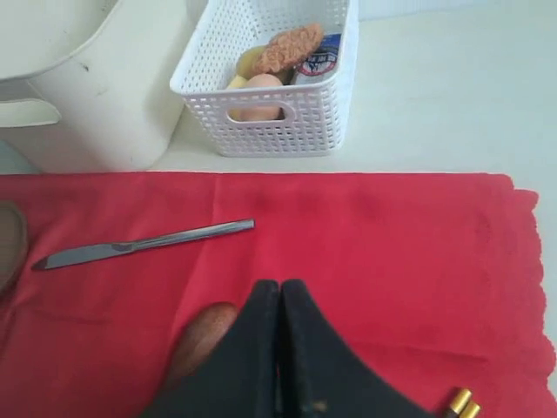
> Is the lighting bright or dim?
Bright
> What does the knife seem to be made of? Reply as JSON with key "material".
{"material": "metal"}
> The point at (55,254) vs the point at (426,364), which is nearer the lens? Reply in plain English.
The point at (426,364) is in front.
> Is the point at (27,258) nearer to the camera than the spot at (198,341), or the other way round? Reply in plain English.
That would be the spot at (198,341).
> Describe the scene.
A red cloth lies on a pale surface, with a knife and a brown rounded object on it. Behind it are a white perforated basket holding several items and a large white container. Dark gripper fingers reach in from the bottom of the view.
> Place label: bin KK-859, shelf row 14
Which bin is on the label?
KK-859
